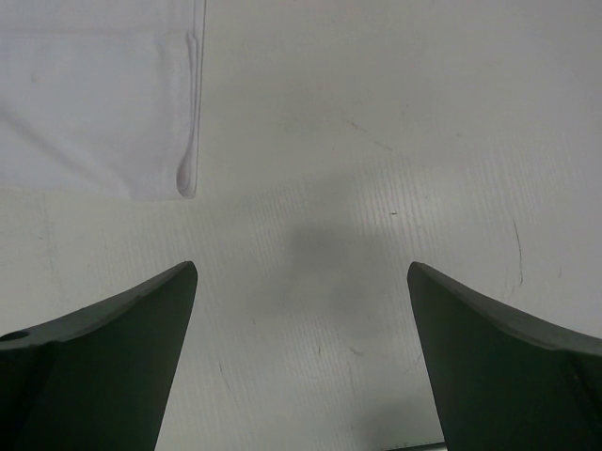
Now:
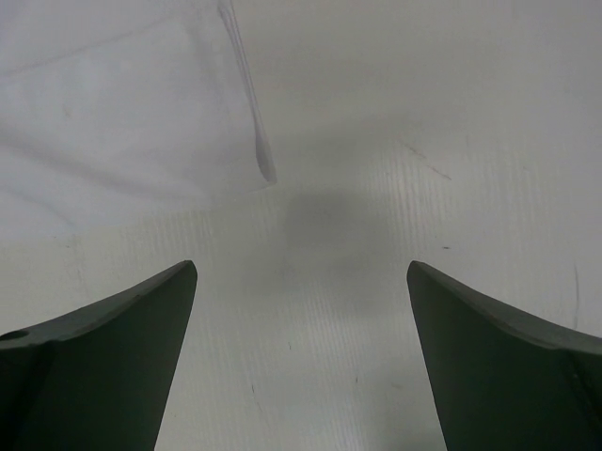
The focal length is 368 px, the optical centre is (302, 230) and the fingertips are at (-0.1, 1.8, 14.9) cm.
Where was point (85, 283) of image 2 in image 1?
[57, 273]
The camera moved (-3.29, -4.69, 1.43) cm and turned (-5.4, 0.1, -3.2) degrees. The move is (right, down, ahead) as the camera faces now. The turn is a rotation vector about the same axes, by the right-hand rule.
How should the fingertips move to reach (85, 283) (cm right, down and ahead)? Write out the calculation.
Match in image 1: (57, 273)
Lens distortion: small
Corrected for the turn = (57, 273) rotated by (5.4, -0.1, 3.2) degrees = (56, 224)
Parallax in y = 224 - 283 = -59 px
Pixels from centre = 224 - 230 = -6 px
Depth = (focal length × move down - pixels from centre × move ahead) / parallax = (368 × (-4.69) - (-6) × 1.43) / (-59) = (-1725.92 - (-8.58)) / (-59) = -1717.34 / (-59) = 29.1 cm
Right of the camera ≈ -17.3 cm
Down from the camera ≈ 4.2 cm
Offset = (right, down, depth) - fingertips = (-17.3, 4.2, 29.1) - (-0.1, 1.8, 14.9) = (-17.2, 2.4, 14.2) cm
Is that point where the fingertips would close? no
